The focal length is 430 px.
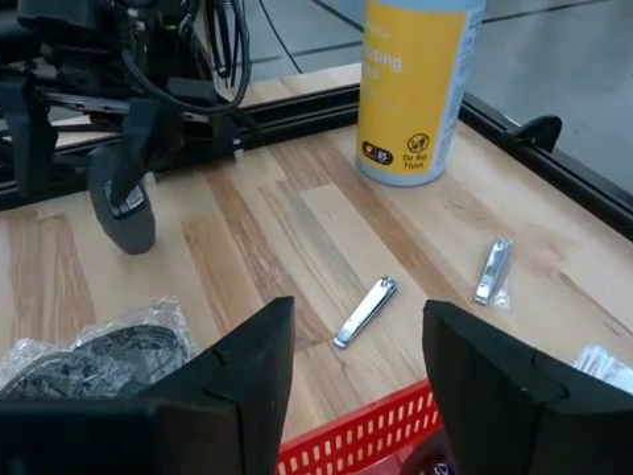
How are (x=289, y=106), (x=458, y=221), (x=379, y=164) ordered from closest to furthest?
(x=458, y=221) < (x=379, y=164) < (x=289, y=106)

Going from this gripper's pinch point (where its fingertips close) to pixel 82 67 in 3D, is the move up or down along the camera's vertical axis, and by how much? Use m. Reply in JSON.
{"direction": "up", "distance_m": 0.140}

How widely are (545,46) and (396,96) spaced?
334.3cm

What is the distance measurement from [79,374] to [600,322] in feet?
1.316

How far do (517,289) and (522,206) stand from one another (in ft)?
0.403

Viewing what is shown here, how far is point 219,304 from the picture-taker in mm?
367

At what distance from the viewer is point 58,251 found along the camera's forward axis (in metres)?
0.412

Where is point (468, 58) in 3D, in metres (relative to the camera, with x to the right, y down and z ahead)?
(0.143, -0.168, 0.401)

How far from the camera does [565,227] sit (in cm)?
43.8

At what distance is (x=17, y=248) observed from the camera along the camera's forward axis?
0.415m

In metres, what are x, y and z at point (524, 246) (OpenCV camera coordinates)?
(0.204, 0.008, 0.419)

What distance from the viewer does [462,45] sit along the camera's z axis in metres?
0.384

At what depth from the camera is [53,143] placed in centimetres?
32.7

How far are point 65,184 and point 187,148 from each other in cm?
13.7

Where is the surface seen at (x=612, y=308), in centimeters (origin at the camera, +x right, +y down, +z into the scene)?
(25.5, 6.1, 36.4)

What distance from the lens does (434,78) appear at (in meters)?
0.399

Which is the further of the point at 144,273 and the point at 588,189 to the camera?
the point at 588,189

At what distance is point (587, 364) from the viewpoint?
0.300 m

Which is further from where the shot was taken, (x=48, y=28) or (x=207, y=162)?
(x=207, y=162)

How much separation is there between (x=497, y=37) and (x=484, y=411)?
3756 mm

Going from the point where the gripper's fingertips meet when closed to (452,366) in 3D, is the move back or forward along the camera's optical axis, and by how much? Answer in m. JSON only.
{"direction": "back", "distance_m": 0.023}

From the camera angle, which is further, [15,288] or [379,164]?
[379,164]

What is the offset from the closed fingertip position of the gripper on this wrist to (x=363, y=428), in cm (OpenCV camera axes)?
(1.6, 9.2, 13.9)

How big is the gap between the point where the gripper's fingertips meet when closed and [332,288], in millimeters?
273

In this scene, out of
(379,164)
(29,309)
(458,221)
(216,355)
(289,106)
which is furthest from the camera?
(289,106)

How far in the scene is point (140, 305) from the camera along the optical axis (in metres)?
0.366

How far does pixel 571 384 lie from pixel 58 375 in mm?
308
